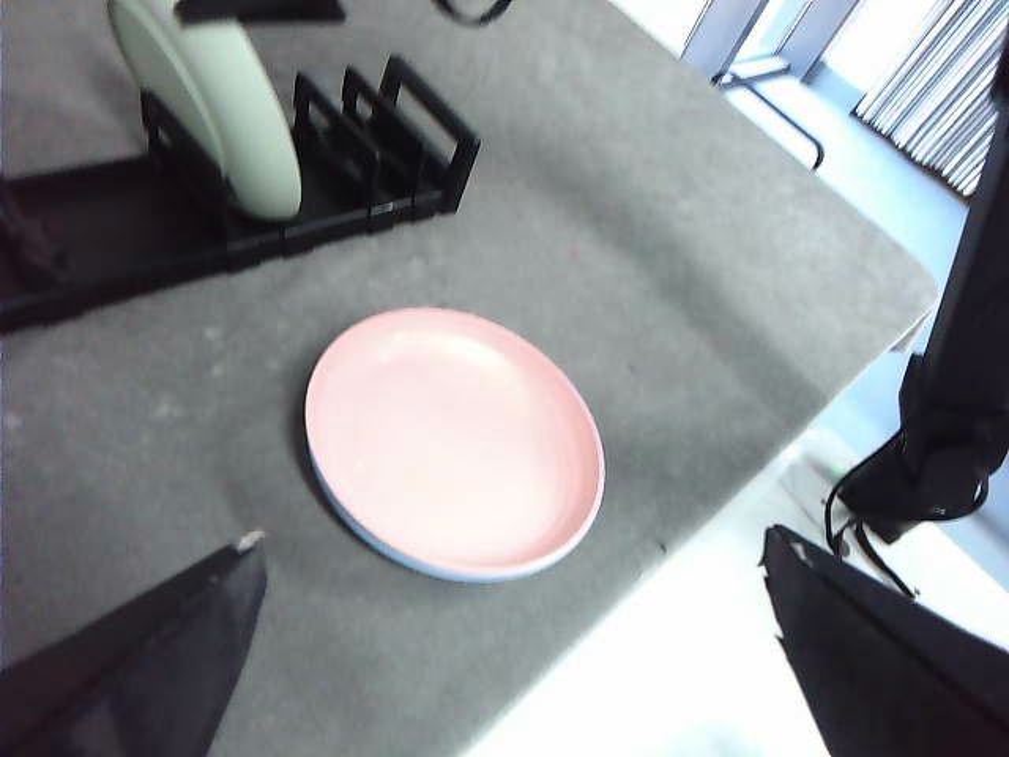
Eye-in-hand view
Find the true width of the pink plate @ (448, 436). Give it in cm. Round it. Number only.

20

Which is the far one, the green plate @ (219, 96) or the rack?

rack

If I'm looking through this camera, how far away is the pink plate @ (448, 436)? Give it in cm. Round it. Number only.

49

